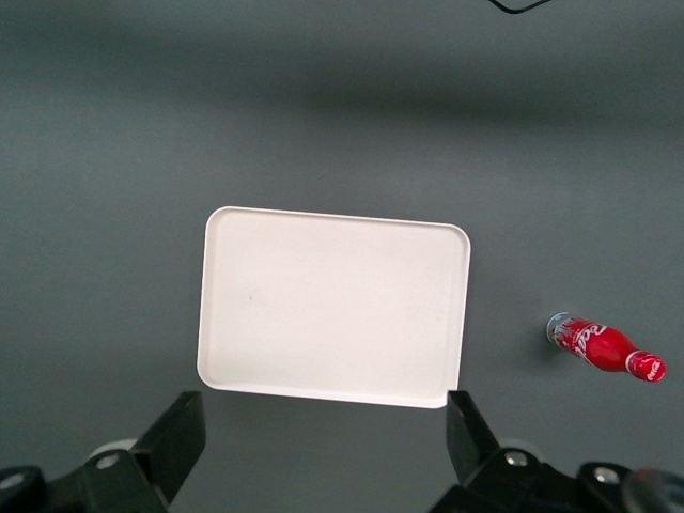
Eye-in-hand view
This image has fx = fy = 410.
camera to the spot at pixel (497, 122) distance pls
59.0 centimeters.
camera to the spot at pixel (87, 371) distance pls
60.1 centimeters.
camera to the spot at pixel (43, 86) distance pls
59.4 centimeters.
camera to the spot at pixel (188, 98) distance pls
59.2 centimeters.
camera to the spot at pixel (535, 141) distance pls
59.0 centimeters.
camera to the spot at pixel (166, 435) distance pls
11.4 centimeters.
